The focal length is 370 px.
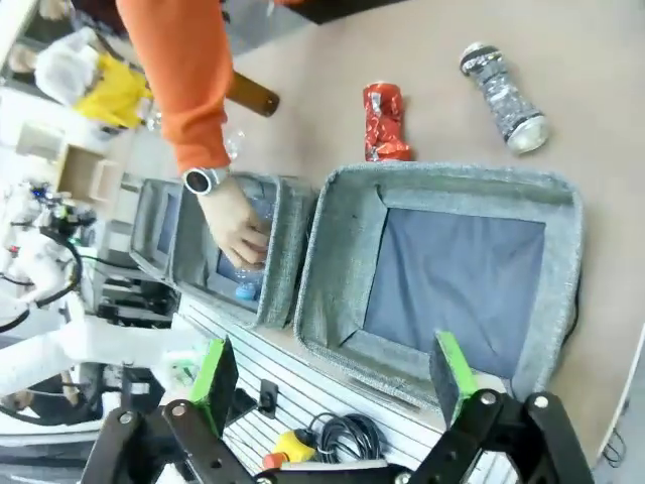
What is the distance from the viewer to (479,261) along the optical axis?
0.364 m

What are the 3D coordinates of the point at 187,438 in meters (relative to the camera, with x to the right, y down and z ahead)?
(-0.034, 0.048, 0.080)

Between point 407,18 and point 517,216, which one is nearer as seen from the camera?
point 517,216

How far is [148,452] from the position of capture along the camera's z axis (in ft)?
0.278

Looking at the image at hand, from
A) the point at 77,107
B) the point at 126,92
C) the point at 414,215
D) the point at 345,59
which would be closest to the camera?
the point at 414,215

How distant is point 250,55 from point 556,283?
83.4 cm

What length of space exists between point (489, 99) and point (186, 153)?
381mm

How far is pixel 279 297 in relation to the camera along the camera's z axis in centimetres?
49.7

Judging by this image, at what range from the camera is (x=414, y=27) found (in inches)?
18.89

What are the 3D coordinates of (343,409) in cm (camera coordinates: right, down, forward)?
(3.7, 29.3, 62.5)

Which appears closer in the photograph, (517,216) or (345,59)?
(517,216)

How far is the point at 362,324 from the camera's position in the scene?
454mm

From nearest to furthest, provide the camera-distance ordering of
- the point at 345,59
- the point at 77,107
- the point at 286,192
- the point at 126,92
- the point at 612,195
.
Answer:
the point at 612,195 < the point at 286,192 < the point at 345,59 < the point at 77,107 < the point at 126,92

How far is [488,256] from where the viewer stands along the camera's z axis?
0.357 meters

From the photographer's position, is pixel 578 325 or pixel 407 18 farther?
pixel 407 18

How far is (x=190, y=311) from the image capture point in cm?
106.4

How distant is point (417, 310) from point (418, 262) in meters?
0.055

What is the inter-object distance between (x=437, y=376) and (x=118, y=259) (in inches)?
105.66

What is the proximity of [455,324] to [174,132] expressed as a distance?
418mm

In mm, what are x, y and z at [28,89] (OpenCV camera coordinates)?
(-4401, -2397, 3792)

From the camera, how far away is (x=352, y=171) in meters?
0.413

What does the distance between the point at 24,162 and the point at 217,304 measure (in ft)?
18.425

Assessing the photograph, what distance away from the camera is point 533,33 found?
0.348 metres
